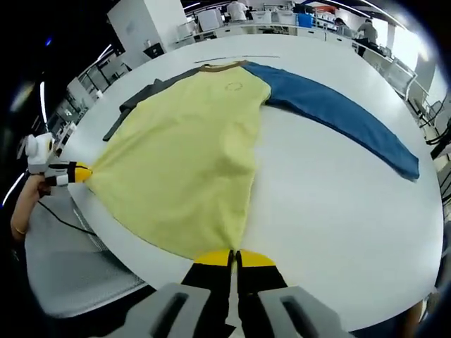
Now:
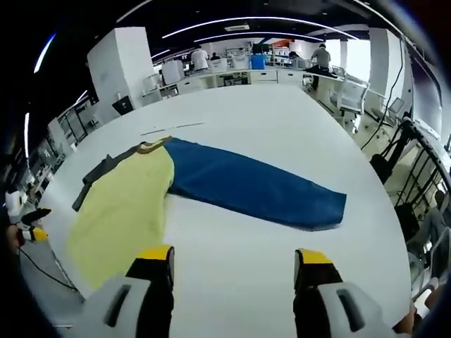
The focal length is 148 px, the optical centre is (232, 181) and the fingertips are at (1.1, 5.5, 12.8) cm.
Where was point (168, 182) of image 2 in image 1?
[265, 93]
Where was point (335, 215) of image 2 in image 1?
[414, 171]
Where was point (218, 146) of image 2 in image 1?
[309, 78]
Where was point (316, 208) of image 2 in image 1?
[403, 159]
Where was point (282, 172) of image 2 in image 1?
[375, 118]
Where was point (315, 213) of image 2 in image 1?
[403, 162]
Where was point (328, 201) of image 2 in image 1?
[409, 157]
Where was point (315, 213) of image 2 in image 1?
[404, 163]
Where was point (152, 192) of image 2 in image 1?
[240, 103]
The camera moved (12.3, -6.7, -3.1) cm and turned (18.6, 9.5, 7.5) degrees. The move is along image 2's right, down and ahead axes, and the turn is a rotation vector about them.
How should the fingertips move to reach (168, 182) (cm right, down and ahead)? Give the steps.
In image 1: (265, 93)
Lens distortion: too large to triangulate
Depth ≈ 26.0 cm
Right of the camera ≈ -12.1 cm
Down from the camera ≈ 0.3 cm
Offset = (right, down, depth) − fingertips = (-12.1, 0.3, 26.0) − (1.1, 5.5, 12.8) = (-13.2, -5.2, 13.2) cm
Between the fingers? no
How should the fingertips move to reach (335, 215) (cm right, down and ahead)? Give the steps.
In image 1: (414, 171)
Lens distortion: too large to triangulate
Depth ≈ 17.8 cm
Right of the camera ≈ 15.2 cm
Down from the camera ≈ 5.1 cm
Offset = (right, down, depth) − fingertips = (15.2, 5.1, 17.8) − (1.1, 5.5, 12.8) = (14.1, -0.4, 5.0) cm
Between the fingers? no
